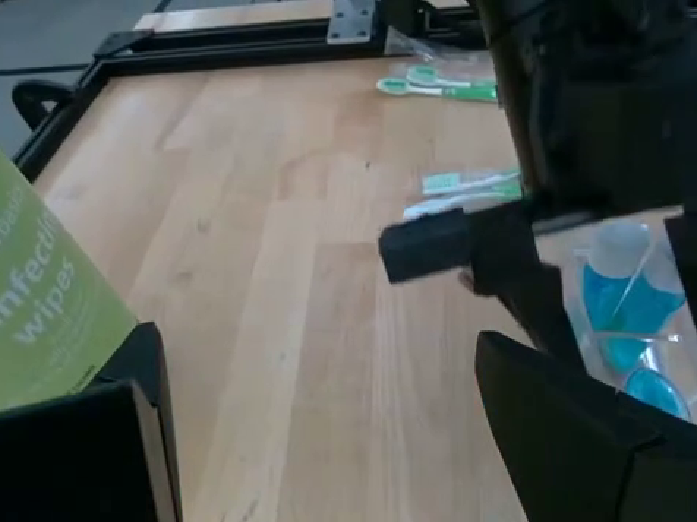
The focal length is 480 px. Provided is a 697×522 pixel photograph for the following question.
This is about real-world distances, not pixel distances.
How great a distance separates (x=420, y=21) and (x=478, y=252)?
454 millimetres

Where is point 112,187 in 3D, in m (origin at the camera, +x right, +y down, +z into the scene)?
(-0.224, -0.069, 0.442)

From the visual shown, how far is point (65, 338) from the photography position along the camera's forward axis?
0.679 ft

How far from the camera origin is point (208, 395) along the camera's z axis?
0.30m

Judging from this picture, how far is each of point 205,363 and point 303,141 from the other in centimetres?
24.1

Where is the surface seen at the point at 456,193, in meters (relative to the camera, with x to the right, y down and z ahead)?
(0.085, -0.054, 0.380)

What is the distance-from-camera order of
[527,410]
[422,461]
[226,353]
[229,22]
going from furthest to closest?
[229,22]
[226,353]
[422,461]
[527,410]

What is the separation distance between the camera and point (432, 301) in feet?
1.07

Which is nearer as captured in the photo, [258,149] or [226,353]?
[226,353]

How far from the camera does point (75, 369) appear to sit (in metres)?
0.22

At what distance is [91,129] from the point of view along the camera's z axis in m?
0.51

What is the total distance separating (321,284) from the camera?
34.4 cm

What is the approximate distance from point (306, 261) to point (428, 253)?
202 millimetres

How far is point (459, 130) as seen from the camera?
0.44m

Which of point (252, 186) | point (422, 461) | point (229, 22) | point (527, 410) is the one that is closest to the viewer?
point (527, 410)

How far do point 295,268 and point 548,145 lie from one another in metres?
0.22

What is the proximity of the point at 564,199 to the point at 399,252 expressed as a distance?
0.209ft

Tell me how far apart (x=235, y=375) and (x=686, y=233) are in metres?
0.25

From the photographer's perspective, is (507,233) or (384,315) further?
(384,315)

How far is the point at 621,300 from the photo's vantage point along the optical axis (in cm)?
26.0

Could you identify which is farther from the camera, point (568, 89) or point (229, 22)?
point (229, 22)

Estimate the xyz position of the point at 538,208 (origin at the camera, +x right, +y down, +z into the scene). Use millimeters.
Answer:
(69, -19, 174)

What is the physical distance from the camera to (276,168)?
43.4cm
